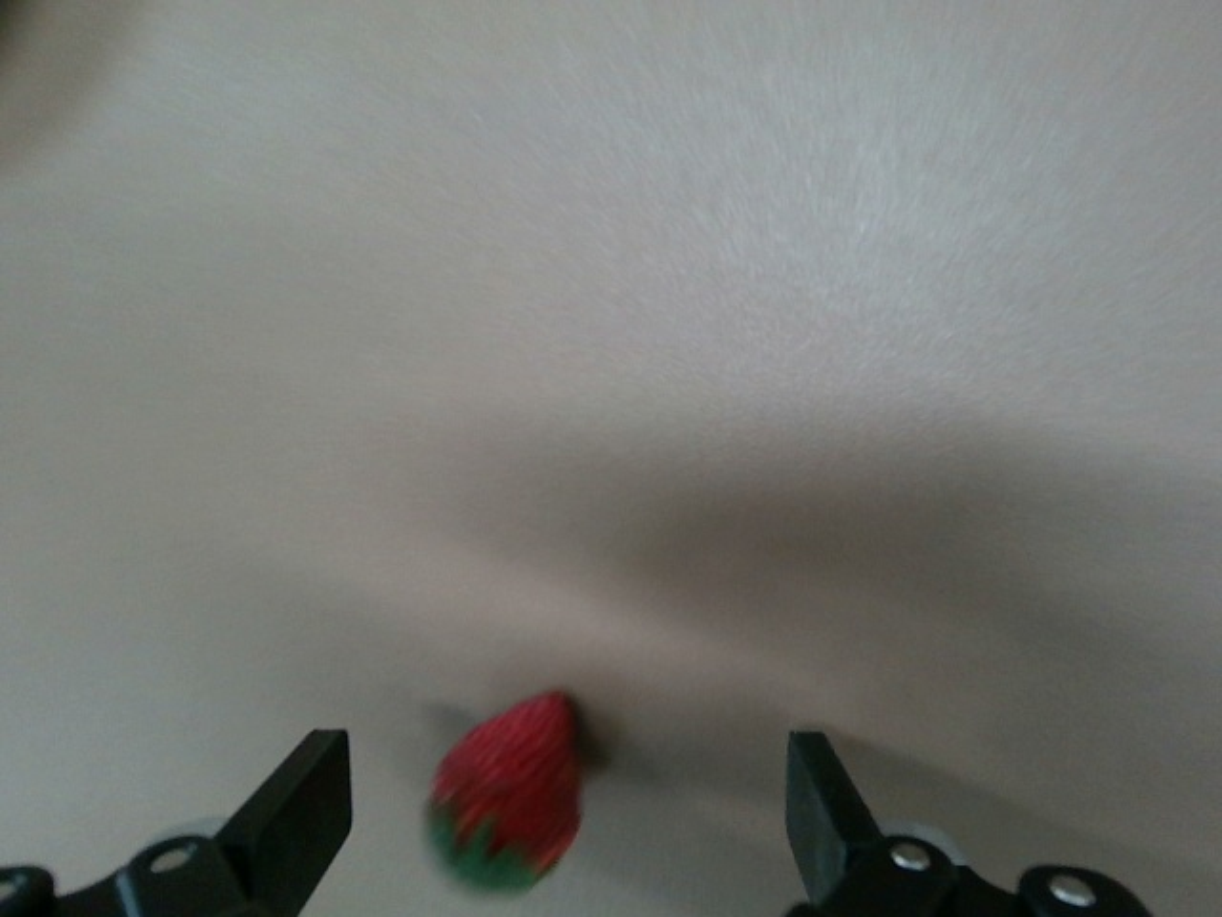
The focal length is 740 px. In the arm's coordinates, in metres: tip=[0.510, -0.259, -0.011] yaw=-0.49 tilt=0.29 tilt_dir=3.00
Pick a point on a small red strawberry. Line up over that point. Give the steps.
Small red strawberry: at (506, 784)
Where the gripper would land: (570, 746)
Gap right in the image ≈ -0.005 m
Gap up in the image ≈ 0.004 m
Image right, in the arm's axes = (cos(yaw), sin(yaw)) = (cos(-0.49), sin(-0.49)) = (0.882, -0.471)
Image up, in the arm's axes = (-sin(yaw), cos(yaw)) = (0.471, 0.882)
Move = gap right × image right + gap up × image up = -0.005 × (0.882, -0.471) + 0.004 × (0.471, 0.882) = (-0.003, 0.006) m
New position = tip + move = (0.510, -0.259) + (-0.003, 0.006) = (0.507, -0.253) m
Length of the move = √((-0.003)² + 0.006²) = 0.007 m
Lined up before the move (within 0.02 m)? 0.007 < 0.02, so yes
